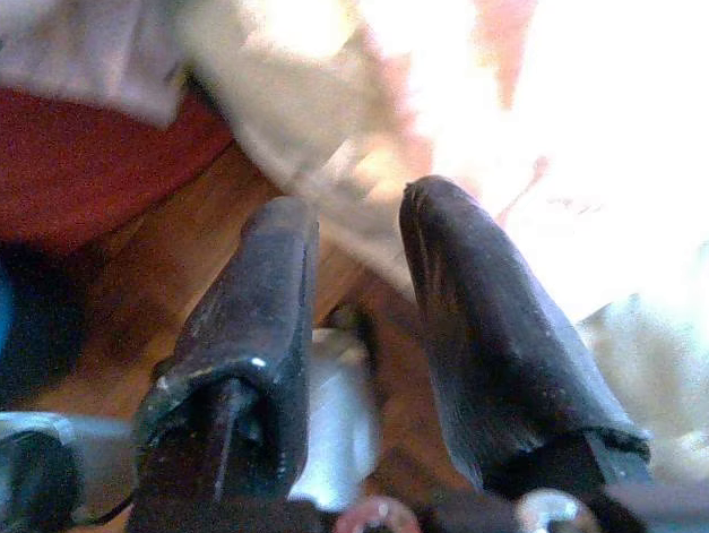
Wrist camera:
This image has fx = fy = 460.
Prompt: From the camera, how far is the surface at (260, 285)? Write numbers in words.
Response: six centimetres

Prompt: From where this photo was taken, how far away is the surface at (570, 182)? Write numbers in words.
Response: twenty centimetres

Prompt: Is the surface at (676, 260) more distant from the camera than 40 centimetres? (Y/N)
Response: N

